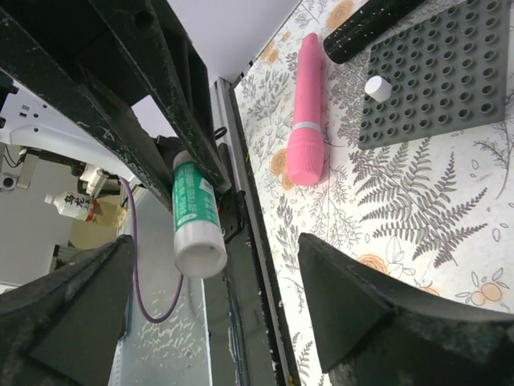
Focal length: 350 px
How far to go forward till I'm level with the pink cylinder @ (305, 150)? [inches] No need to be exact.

8 in

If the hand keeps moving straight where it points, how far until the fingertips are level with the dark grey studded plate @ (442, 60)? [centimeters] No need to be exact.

22 cm

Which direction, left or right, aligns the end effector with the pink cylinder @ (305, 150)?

right

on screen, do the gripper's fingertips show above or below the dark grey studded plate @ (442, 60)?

below

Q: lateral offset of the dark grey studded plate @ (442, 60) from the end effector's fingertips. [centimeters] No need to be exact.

right by 21 cm

